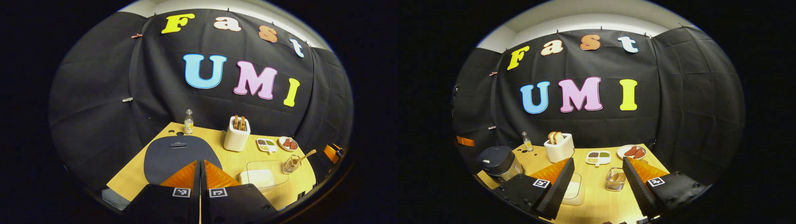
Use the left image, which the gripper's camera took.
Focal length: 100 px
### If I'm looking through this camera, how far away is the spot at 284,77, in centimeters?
Approximately 55.5 cm

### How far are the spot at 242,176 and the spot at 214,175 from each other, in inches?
Approximately 14.4 in

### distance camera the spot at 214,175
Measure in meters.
Approximately 0.105 m

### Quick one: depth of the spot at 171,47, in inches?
Approximately 25.8 in

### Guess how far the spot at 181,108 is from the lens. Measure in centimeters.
Approximately 79.8 cm

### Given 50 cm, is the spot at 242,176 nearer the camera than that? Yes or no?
Yes

